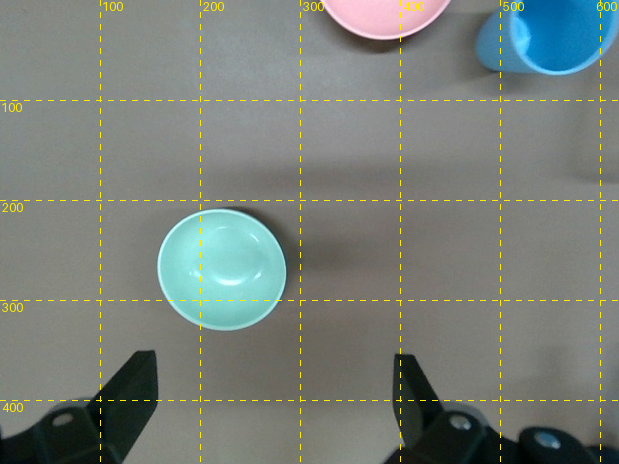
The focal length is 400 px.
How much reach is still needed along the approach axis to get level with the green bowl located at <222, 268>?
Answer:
0.308 m.
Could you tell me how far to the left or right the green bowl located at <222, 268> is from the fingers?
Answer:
Left 0.084 m.
